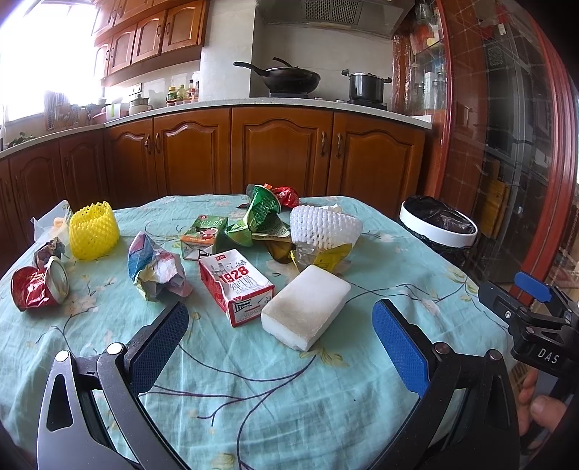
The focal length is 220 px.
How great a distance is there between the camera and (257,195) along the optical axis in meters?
0.296

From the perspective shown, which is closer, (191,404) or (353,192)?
(191,404)

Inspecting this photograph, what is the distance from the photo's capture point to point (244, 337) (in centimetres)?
18.2

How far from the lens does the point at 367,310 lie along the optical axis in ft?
0.699

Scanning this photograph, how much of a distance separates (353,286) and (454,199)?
772mm

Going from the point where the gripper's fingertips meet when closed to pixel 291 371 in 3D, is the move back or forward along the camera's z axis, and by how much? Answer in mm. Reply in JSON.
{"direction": "forward", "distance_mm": 22}

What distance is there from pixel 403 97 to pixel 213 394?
1.652 m

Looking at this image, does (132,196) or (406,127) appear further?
(132,196)

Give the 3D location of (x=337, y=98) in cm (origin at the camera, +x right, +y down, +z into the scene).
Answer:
(39.3, -92.8, 125.1)

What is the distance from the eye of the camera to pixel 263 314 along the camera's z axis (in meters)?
0.177

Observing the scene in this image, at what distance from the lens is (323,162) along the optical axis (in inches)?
36.99

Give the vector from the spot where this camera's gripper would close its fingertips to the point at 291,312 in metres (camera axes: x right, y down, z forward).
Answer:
(0.011, 0.026, 0.044)

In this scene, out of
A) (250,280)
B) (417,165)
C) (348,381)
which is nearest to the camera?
(348,381)

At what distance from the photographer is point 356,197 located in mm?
993

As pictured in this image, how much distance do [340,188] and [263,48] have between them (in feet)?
3.685

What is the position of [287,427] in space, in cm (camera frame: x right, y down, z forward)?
(0.6, 12.5, 10.8)

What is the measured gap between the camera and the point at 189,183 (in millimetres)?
1073

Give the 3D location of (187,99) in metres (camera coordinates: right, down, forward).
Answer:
(-0.608, -0.928, 1.200)

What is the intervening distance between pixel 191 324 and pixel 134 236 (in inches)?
9.41

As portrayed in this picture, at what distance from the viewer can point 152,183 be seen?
3.588 feet

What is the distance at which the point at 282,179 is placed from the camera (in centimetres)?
100.3

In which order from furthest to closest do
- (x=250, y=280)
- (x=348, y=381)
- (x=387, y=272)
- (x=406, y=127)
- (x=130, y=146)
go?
(x=130, y=146), (x=406, y=127), (x=387, y=272), (x=250, y=280), (x=348, y=381)

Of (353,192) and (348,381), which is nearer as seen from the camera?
(348,381)

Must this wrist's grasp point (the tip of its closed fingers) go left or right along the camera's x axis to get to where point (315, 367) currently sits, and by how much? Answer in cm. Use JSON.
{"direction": "right", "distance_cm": 3.0}

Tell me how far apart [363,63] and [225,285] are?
1.633 metres

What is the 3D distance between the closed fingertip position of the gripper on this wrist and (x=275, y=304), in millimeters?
54

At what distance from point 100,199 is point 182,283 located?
137.4 cm
